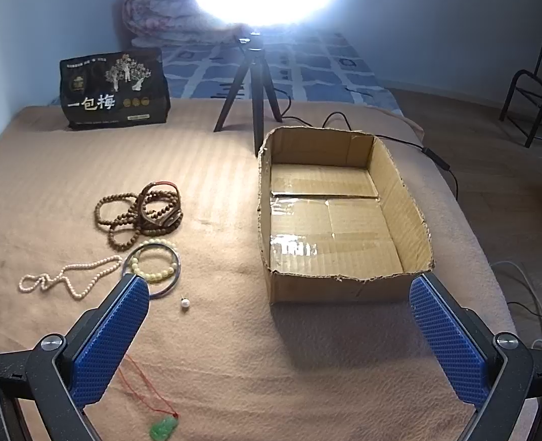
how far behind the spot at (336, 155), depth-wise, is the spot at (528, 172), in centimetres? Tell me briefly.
I'd say 62.3 cm.
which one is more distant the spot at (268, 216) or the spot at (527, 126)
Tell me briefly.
The spot at (527, 126) is the more distant one.
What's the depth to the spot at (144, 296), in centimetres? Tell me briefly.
I'd estimate 10.5 cm.
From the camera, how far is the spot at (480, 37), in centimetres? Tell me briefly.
Roughly 133.5 cm from the viewpoint.
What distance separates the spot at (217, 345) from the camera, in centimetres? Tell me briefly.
It's roughly 28.1 cm from the lens.
